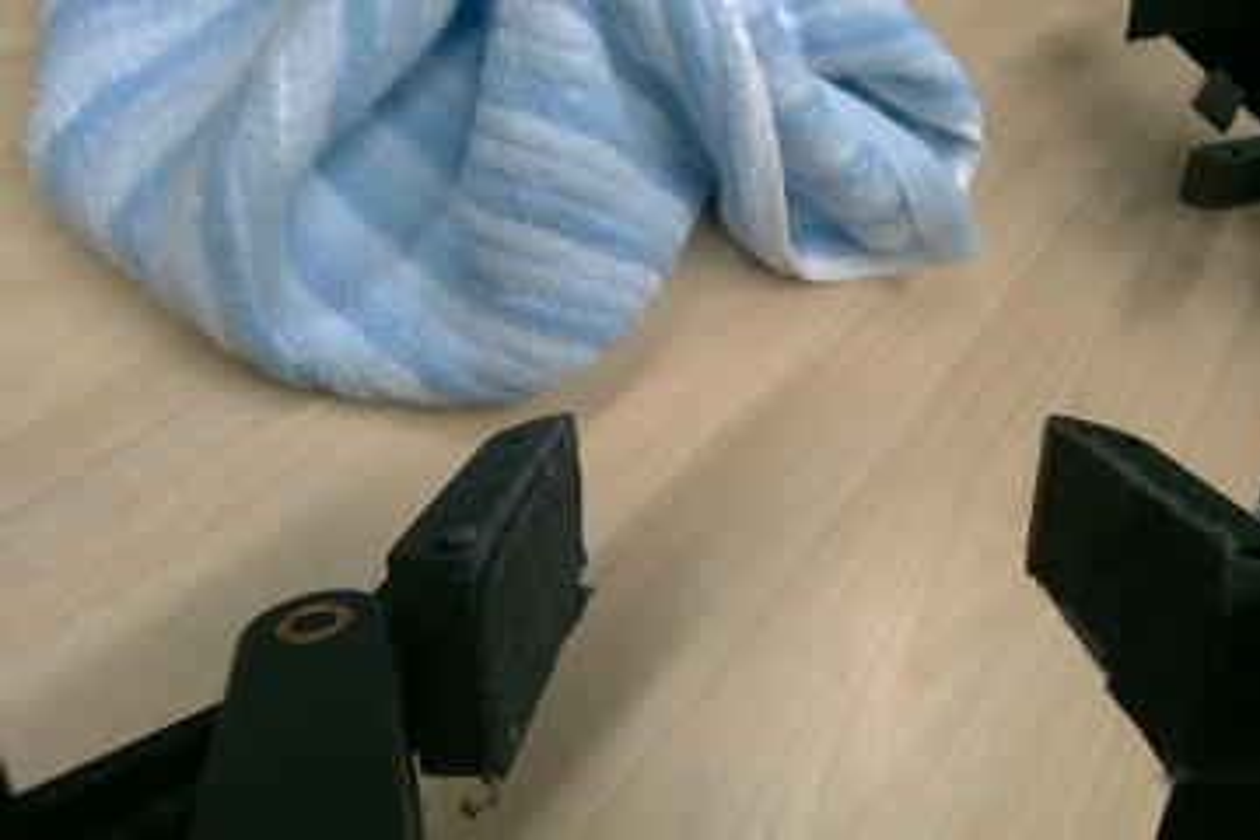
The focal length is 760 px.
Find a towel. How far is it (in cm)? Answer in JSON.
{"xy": [456, 159], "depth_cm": 15.5}
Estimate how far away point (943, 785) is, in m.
0.160
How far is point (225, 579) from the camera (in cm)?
12.6
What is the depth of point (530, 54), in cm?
13.2
